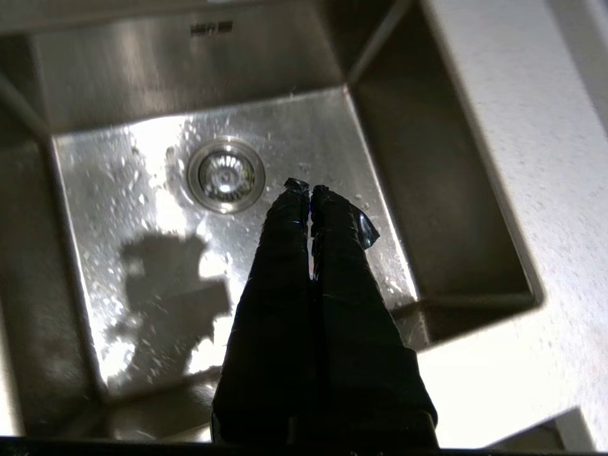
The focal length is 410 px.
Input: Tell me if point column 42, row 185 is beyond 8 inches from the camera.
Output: yes
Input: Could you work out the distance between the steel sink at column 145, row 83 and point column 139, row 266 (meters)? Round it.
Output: 0.25 meters
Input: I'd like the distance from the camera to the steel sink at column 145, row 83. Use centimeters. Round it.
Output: 51 centimeters
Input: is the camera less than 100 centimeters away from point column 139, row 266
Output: yes
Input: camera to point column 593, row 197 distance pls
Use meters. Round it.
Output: 0.50 meters
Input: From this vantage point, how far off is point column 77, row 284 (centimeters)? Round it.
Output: 53 centimeters
